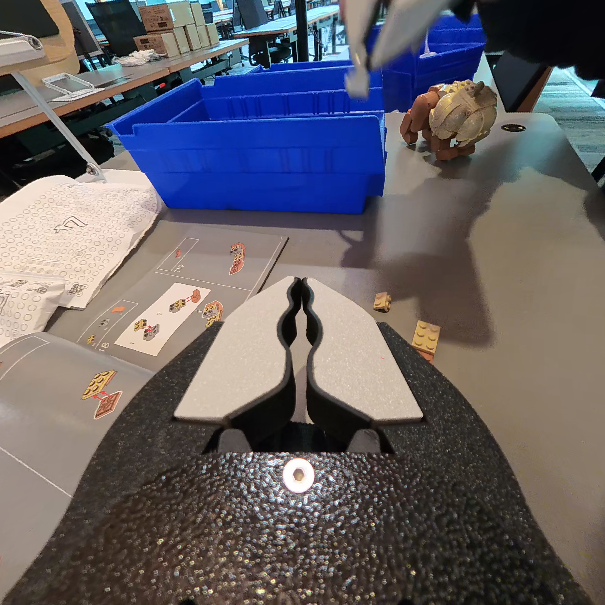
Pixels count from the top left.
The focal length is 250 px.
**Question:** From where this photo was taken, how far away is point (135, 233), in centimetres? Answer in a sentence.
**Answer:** Its depth is about 29.7 centimeters.

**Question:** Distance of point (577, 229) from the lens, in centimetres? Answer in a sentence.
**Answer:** It's about 25.3 centimeters away.

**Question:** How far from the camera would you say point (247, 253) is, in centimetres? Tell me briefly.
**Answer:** Looks like 27.3 centimeters.

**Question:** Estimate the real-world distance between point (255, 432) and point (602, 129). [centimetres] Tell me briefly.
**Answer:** Just about 340.6 centimeters.

